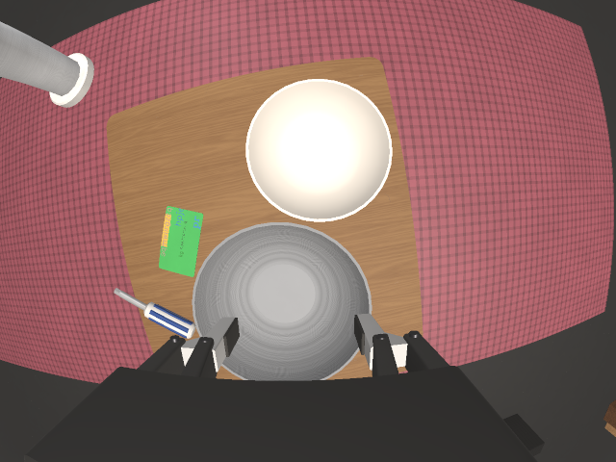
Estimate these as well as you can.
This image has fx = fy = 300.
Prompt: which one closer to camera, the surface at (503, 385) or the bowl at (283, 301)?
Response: The bowl at (283, 301).

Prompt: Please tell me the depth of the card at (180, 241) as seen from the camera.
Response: 14.5 inches.

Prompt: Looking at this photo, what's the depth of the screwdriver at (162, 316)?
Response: 14.0 inches.

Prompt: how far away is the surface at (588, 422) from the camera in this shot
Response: 49.7 inches.

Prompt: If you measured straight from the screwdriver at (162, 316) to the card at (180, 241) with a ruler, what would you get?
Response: 4.1 inches.

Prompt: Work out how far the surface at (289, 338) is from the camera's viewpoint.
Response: 14.7 inches.

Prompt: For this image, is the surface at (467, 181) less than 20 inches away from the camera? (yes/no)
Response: Yes.

